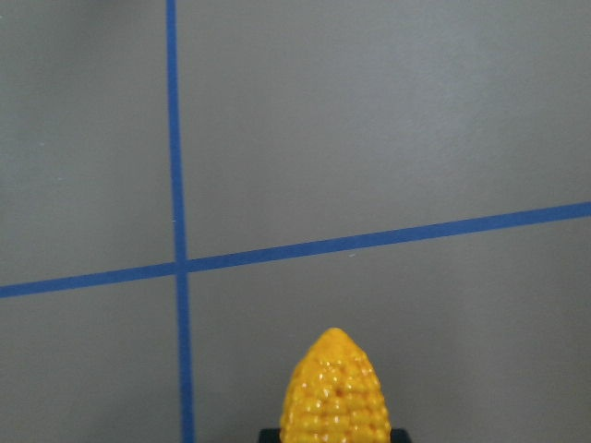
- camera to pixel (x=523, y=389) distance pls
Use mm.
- It's about 268 millimetres away.
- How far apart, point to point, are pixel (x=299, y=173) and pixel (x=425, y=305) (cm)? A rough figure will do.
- Somewhere around 14 centimetres.
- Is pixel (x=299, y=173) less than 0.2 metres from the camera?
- No.
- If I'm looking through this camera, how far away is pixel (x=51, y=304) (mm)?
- Its depth is about 345 millimetres.
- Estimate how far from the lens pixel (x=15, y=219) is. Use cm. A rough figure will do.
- Somewhere near 38 centimetres.
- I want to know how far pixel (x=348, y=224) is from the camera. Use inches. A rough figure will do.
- 13 inches from the camera.
